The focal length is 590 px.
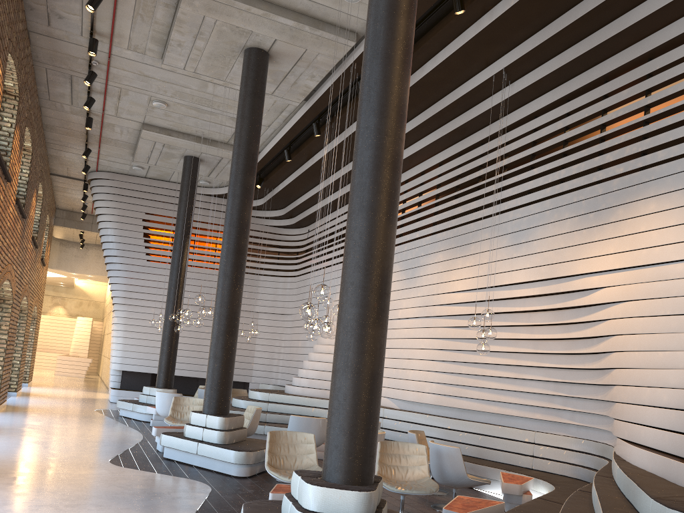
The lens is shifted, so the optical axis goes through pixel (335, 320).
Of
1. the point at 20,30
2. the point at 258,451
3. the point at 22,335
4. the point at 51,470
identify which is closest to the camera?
the point at 51,470

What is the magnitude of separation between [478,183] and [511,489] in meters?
4.61

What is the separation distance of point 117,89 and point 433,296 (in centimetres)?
681

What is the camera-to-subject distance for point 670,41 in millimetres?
6148

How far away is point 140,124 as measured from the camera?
12.2 metres

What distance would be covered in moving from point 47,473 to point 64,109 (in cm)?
819

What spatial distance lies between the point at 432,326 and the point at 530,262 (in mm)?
2401

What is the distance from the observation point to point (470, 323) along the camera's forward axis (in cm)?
751

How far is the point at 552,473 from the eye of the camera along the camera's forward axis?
8.02 meters

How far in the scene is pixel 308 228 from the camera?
53.7 ft

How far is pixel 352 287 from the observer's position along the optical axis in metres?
4.19

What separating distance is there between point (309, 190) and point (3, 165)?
748cm

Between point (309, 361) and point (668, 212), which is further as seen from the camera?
point (309, 361)

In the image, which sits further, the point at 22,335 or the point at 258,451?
the point at 22,335

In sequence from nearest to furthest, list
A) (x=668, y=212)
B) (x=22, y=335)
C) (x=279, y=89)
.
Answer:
(x=668, y=212) → (x=279, y=89) → (x=22, y=335)

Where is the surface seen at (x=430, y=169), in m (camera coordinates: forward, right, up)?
(10.62, 1.72, 2.71)

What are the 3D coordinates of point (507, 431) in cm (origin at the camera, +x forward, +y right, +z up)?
(856, 251, -161)

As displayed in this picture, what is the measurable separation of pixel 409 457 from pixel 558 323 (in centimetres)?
267

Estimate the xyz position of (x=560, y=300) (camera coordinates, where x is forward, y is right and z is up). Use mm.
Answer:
(7309, 2792, 248)

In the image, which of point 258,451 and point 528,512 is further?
point 258,451

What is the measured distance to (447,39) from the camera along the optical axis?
7.77m

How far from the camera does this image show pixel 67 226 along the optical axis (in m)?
20.8

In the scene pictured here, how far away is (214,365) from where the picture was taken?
815 centimetres
